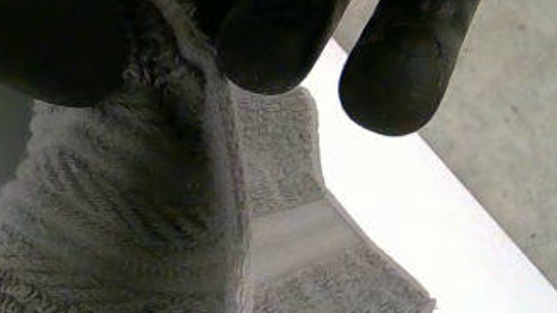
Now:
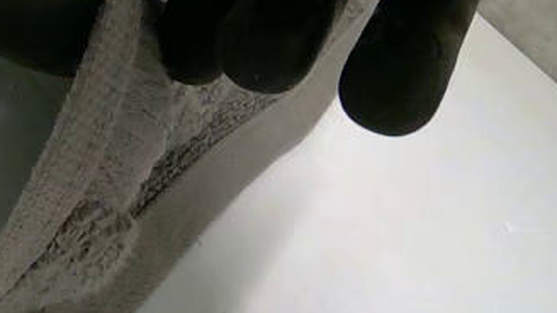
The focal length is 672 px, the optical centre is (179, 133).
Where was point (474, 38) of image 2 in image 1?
[436, 188]
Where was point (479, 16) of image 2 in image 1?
[444, 165]
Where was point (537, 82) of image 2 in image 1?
[491, 236]
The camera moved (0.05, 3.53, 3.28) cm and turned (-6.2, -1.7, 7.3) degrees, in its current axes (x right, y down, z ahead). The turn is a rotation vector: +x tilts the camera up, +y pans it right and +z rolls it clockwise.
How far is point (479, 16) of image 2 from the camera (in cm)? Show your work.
Match in image 1: (444, 165)
Lens distortion: small
With the camera's turn undone = (444, 165) rotated by (6.2, 1.7, -7.3) degrees = (466, 57)
Parallax in y = 57 - 16 = 41 px
Pixels from centre = 57 - 133 = -76 px
Depth = (focal length * move down - pixels from centre * move ahead) / parallax = (672 * 3.53 - (-76) * 3.28) / 41 = (2372.16 - (-249.28)) / 41 = 2621.44 / 41 = 63.9 cm
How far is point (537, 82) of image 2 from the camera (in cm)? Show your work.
Match in image 1: (491, 236)
Lens distortion: small
With the camera's turn undone = (491, 236) rotated by (6.2, 1.7, -7.3) degrees = (519, 122)
Parallax in y = 122 - 82 = 40 px
Pixels from centre = 122 - 133 = -11 px
Depth = (focal length * move down - pixels from centre * move ahead) / parallax = (672 * 3.53 - (-11) * 3.28) / 40 = (2372.16 - (-36.08)) / 40 = 2408.24 / 40 = 60.2 cm
